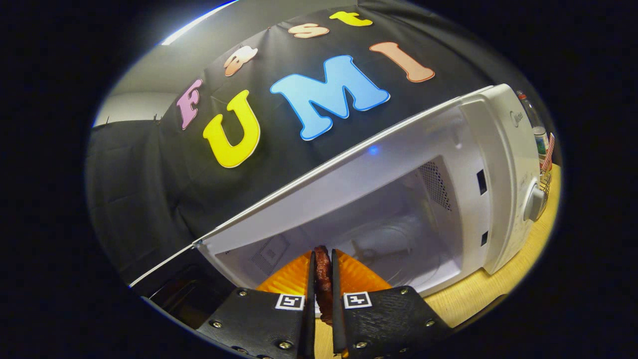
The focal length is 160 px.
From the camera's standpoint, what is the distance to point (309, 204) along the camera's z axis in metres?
0.110

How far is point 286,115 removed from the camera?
508mm

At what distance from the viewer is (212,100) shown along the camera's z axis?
56.1cm

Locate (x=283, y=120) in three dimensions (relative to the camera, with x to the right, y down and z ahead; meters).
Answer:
(-0.143, -0.261, 0.513)

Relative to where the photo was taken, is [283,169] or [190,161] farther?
[190,161]

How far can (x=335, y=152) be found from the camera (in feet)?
1.634

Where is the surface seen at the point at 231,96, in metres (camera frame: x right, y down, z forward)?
(-0.421, -0.459, 0.540)

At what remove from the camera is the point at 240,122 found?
54.4 centimetres

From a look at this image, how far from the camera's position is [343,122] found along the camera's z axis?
48.0 cm

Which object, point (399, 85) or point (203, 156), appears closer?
point (399, 85)

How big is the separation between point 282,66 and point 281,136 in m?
0.376

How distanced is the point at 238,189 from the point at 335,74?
62.4 centimetres

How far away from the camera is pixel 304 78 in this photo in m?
0.474

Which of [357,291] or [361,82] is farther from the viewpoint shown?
[361,82]

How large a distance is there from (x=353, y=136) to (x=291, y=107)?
0.249 m

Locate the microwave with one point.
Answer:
(503, 164)

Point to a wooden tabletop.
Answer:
(478, 294)

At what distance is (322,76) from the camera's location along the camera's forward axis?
463 mm

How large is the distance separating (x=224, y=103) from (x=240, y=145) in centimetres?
28.4
